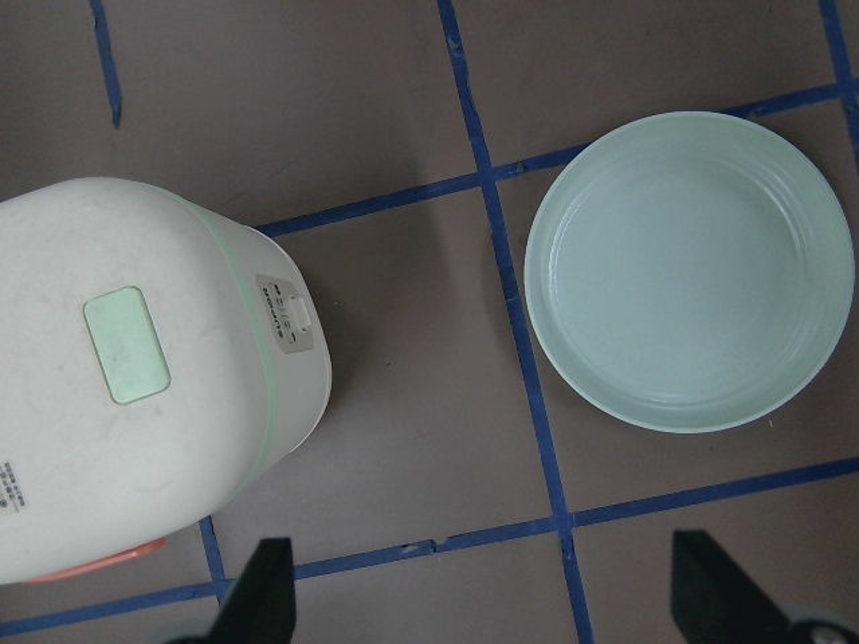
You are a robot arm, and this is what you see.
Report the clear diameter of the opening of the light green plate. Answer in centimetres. 19.0
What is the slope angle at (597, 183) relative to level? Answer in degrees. 21
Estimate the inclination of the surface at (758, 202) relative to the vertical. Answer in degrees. 77
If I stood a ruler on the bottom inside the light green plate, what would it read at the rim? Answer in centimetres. 1.5
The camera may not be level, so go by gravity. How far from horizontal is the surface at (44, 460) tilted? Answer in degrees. 3
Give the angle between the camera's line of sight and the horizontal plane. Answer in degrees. 84
